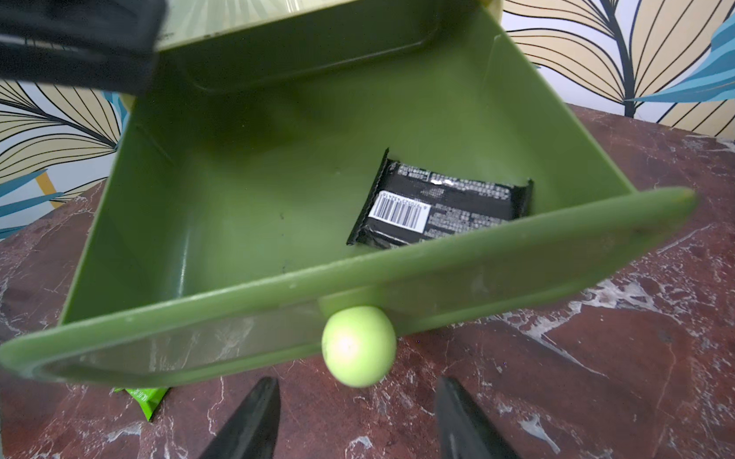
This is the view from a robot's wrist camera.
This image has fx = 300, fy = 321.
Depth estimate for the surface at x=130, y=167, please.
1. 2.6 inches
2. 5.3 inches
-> 2.
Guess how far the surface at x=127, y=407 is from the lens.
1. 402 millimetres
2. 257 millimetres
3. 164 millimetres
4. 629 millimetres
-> 2.
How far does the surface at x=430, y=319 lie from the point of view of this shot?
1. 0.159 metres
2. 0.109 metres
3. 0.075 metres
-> 2.
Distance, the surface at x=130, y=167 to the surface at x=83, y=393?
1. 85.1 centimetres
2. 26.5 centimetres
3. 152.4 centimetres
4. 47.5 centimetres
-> 2.
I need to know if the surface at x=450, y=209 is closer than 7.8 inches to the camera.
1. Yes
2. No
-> 1.
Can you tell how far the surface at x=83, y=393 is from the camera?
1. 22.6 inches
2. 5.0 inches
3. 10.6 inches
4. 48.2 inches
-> 3.
